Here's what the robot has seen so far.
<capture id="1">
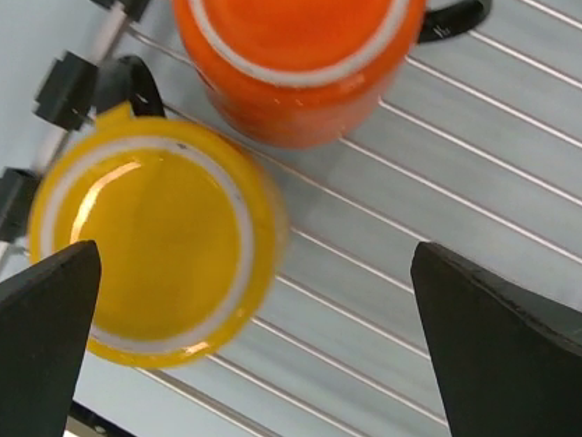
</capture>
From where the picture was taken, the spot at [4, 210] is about twenty-two centimetres away.
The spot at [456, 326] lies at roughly twelve centimetres from the camera.
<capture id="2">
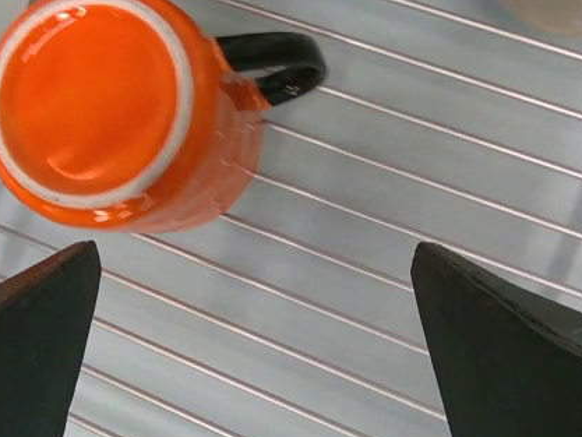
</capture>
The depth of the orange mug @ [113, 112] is seventeen centimetres.
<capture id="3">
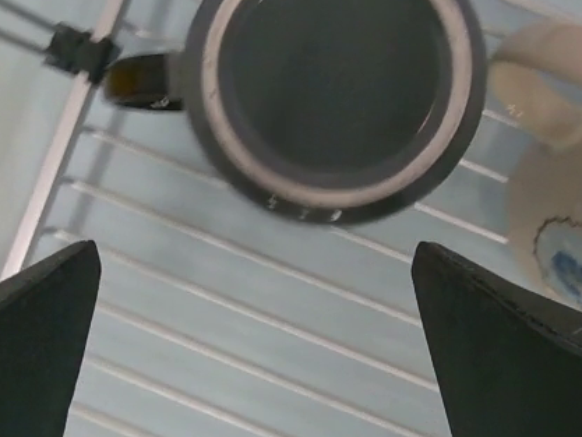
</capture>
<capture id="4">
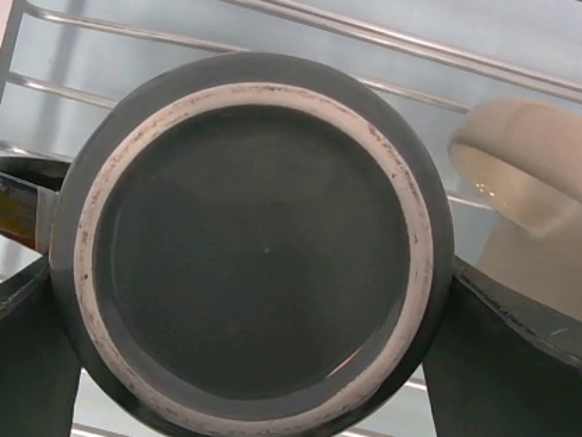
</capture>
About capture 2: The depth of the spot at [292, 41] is twenty centimetres.
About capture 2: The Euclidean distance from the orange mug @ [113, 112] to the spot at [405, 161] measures sixteen centimetres.
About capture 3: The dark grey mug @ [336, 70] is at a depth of fourteen centimetres.
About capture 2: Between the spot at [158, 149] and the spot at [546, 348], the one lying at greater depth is the spot at [158, 149].
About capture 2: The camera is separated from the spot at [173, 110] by seventeen centimetres.
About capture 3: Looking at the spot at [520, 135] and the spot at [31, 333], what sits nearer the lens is the spot at [31, 333].
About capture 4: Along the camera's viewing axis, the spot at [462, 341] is eleven centimetres out.
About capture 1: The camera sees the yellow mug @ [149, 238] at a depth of seventeen centimetres.
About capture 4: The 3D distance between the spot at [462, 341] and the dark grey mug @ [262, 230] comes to four centimetres.
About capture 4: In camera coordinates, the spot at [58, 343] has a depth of eleven centimetres.
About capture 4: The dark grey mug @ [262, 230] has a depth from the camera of eleven centimetres.
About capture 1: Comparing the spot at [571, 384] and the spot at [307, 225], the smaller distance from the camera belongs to the spot at [571, 384].
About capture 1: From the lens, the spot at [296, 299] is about thirty centimetres away.
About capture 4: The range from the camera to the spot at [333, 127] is ten centimetres.
